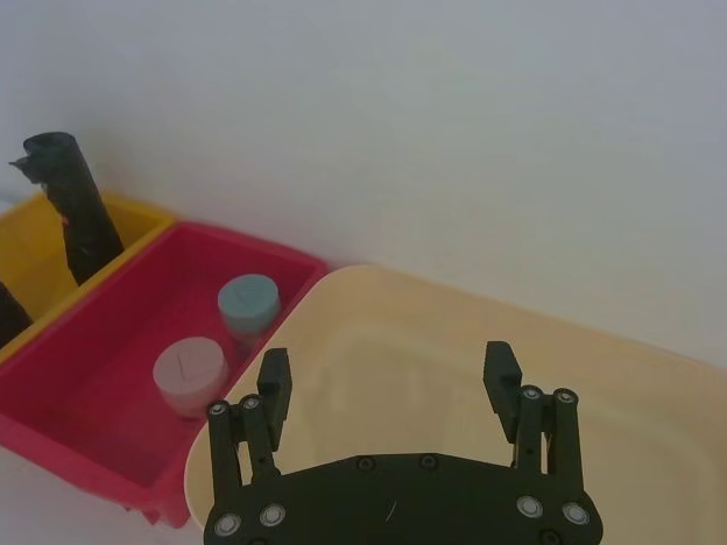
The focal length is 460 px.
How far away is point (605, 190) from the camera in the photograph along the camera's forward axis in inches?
11.59

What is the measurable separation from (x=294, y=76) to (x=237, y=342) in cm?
21.8

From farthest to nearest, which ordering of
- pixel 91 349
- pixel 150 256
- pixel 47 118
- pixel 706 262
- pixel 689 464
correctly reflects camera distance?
pixel 47 118, pixel 150 256, pixel 91 349, pixel 689 464, pixel 706 262

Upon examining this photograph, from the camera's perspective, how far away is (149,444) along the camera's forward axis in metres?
0.370

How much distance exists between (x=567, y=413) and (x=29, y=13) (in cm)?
51.8

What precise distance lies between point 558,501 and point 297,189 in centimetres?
34.4

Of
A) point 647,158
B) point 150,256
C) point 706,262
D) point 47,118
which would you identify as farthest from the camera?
point 47,118

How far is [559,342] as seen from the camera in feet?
1.243

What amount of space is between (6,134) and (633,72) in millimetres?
640

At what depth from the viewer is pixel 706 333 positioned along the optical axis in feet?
1.079

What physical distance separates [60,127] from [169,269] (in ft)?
0.653

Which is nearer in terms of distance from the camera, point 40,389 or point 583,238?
point 583,238

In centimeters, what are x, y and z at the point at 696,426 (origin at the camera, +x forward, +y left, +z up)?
(35.8, -26.6, -12.3)

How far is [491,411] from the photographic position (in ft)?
1.274

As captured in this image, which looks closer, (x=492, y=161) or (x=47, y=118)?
(x=492, y=161)

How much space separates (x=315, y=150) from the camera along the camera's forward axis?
1.217ft

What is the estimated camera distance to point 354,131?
0.345 m

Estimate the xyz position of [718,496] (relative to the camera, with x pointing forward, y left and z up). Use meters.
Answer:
(0.332, -0.262, -0.166)

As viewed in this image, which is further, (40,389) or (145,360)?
(145,360)

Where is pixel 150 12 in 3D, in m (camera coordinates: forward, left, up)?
(0.351, 0.163, 0.200)

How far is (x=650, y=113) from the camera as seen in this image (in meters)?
0.256

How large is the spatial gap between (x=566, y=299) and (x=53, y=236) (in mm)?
551

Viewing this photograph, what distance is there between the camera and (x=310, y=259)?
432 mm
